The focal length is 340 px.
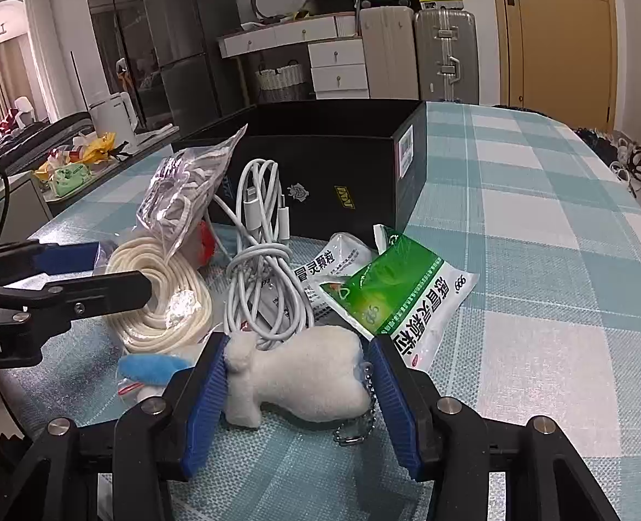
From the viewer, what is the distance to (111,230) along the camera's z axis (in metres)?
0.296

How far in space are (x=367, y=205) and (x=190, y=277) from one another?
0.111 metres

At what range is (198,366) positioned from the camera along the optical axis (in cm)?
9.5

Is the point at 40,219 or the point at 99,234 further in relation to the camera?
the point at 40,219

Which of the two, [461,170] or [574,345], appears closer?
[574,345]

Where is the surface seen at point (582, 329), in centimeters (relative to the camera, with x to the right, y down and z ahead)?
(14.3, 3.7, 13.8)

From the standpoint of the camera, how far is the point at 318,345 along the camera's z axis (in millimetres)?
119

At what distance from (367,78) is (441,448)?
205.9 cm

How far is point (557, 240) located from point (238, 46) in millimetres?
2303

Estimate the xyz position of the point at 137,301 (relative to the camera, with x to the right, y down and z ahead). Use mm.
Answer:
(-88, 20, 144)

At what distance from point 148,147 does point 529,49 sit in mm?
2349

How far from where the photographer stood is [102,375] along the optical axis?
0.150 meters

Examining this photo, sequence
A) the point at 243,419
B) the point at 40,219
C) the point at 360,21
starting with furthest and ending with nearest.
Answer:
1. the point at 360,21
2. the point at 40,219
3. the point at 243,419

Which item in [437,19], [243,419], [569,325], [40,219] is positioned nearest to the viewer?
[243,419]

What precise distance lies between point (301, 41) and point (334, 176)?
2.011 meters

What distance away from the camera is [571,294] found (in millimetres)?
158

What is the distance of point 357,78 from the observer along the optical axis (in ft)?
5.897

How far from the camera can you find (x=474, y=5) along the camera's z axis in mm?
1570

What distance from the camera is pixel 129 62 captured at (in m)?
2.226

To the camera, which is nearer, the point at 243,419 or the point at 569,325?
the point at 243,419

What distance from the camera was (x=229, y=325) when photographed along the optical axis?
15.6 cm

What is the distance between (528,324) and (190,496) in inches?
6.92

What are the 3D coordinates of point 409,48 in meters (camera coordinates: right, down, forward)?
(0.516, -1.183, 1.570)
